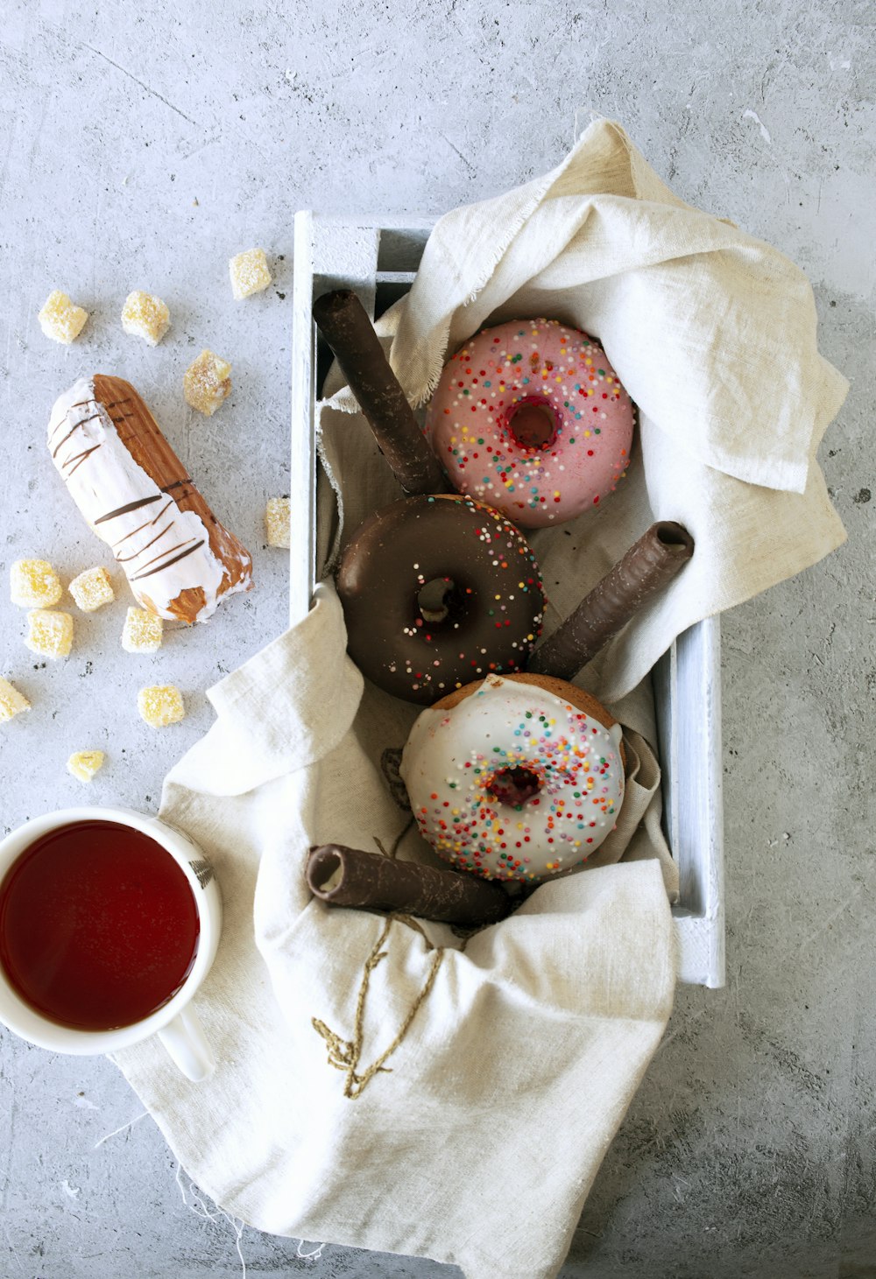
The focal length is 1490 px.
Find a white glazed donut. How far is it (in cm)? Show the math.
Location: (513, 778)
Endpoints: (404, 778), (621, 776)
Apparent span = sqrt((621 - 404)**2 + (778 - 776)**2) = 217 px
Real span ~ 8.6 cm
Distance = focal length * real span / apparent span = 1490 * 8.6 / 217 = 59.1 cm
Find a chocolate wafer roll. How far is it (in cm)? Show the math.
Location: (404, 888)
Endpoints: (307, 870), (509, 909)
Apparent span = sqrt((509 - 307)**2 + (909 - 870)**2) = 206 px
Real span ~ 7.4 cm
Distance = focal length * real span / apparent span = 1490 * 7.4 / 206 = 53.5 cm
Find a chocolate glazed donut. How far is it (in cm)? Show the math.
Location: (440, 595)
Endpoints: (347, 646), (526, 546)
Apparent span = sqrt((526 - 347)**2 + (646 - 546)**2) = 205 px
Real span ~ 8.2 cm
Distance = focal length * real span / apparent span = 1490 * 8.2 / 205 = 59.6 cm
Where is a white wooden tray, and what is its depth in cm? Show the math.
Location: (674, 671)
Endpoints: (296, 218), (718, 985)
Apparent span = sqrt((718 - 296)**2 + (985 - 218)**2) = 875 px
Real span ~ 33.7 cm
Distance = focal length * real span / apparent span = 1490 * 33.7 / 875 = 57.4 cm
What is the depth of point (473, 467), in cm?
61.2
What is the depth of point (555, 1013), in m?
0.542
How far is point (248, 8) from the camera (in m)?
0.689
